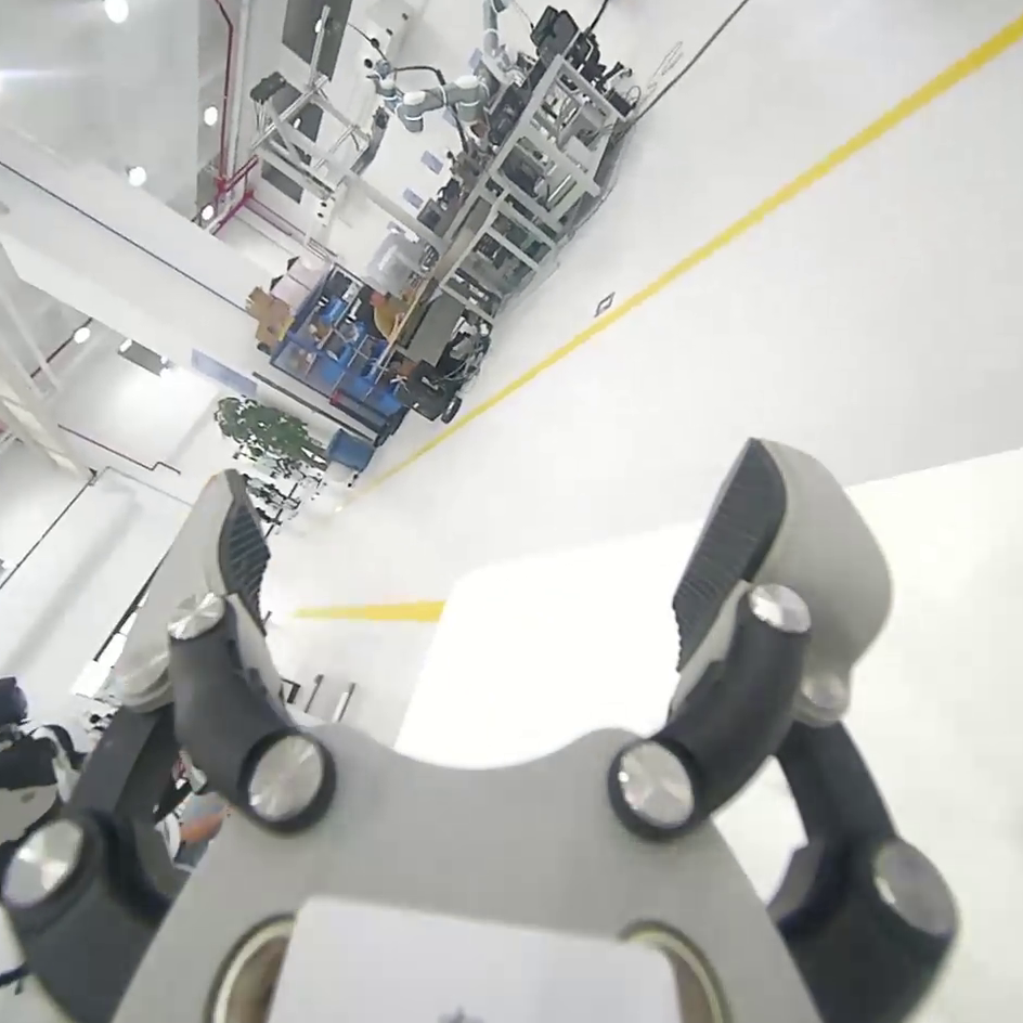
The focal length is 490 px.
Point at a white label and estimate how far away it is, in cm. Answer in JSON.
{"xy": [370, 974], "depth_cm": 4.1}
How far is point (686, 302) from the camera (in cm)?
194.6
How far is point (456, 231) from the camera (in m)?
4.03
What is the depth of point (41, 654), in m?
5.51
